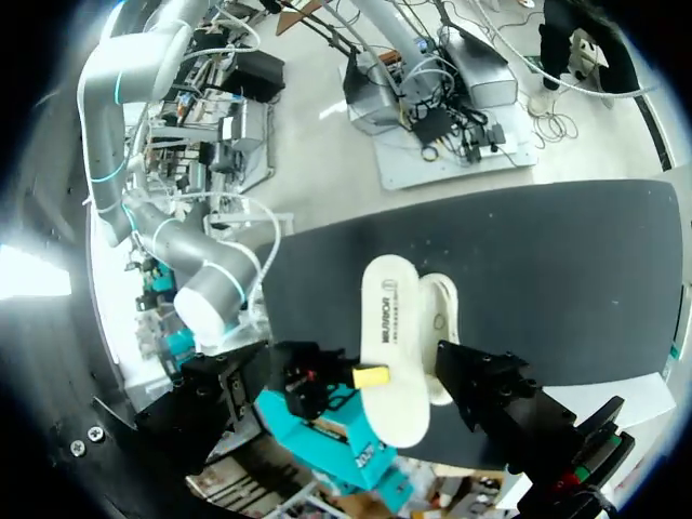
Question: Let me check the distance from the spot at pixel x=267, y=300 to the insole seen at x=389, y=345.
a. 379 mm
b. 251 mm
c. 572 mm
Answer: c.

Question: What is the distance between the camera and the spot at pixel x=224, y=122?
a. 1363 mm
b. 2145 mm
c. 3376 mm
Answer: a.

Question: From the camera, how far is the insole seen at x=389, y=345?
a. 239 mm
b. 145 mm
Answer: a.

